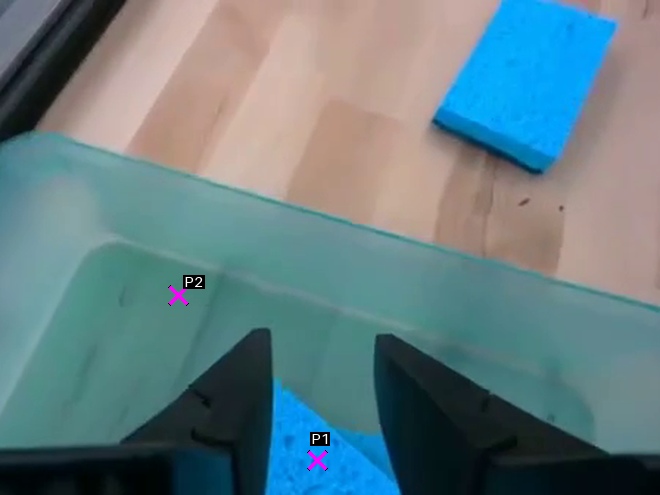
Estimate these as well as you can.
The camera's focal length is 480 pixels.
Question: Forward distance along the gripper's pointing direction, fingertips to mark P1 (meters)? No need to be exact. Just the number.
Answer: 0.05

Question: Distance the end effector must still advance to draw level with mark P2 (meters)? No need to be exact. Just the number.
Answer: 0.10

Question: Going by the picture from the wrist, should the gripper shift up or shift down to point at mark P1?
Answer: down

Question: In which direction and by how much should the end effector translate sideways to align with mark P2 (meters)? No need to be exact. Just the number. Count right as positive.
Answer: -0.06

